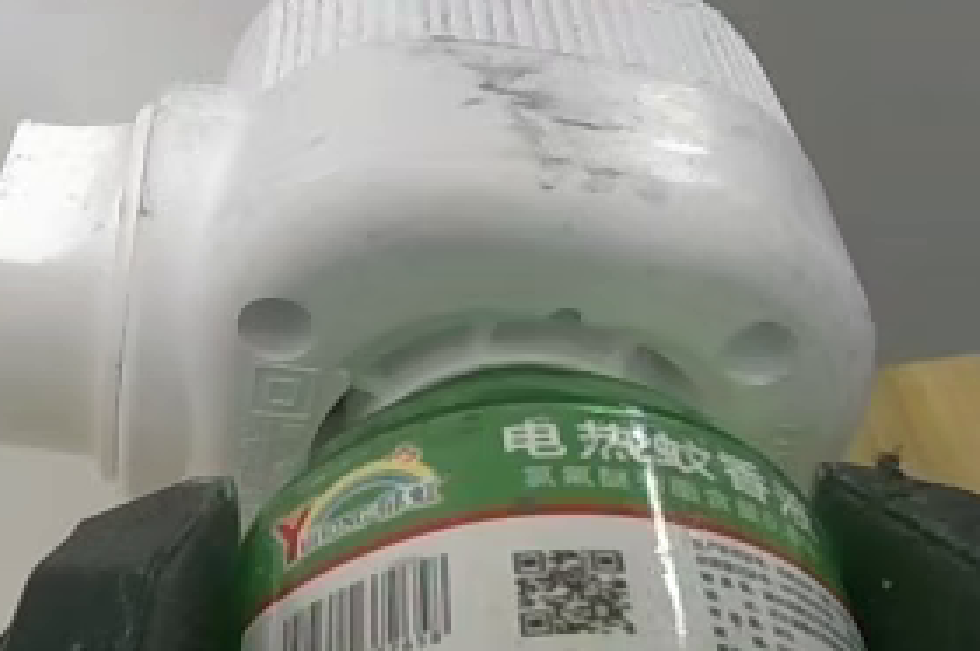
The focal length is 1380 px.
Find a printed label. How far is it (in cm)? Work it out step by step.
Location: (498, 537)
Opposite edges: (247, 589), (835, 580)
Size in pixels = sqrt((835 - 247)^2 + (589 - 580)^2) = 588 px
Physical size ≈ 3.4 cm
Depth = focal length * physical size / size in pixels = 1380 * 3.4 / 588 = 8.0 cm
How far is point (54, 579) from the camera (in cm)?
7.5
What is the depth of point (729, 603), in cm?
7.3
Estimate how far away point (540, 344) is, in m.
0.096
